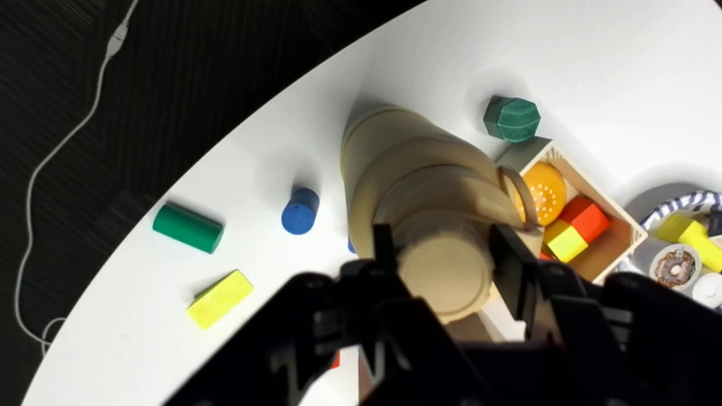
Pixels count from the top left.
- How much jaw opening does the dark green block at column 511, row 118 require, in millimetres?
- Somewhere near 50 mm.
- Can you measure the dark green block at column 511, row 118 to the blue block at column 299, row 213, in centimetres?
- Straight line: 20.8 cm.
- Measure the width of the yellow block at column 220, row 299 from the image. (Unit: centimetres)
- Around 3.3 cm, I'd say.
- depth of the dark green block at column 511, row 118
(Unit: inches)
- Roughly 14.5 in.
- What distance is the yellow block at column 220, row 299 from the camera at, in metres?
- Roughly 0.435 m.
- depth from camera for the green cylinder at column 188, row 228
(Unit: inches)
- Close to 15.9 in.
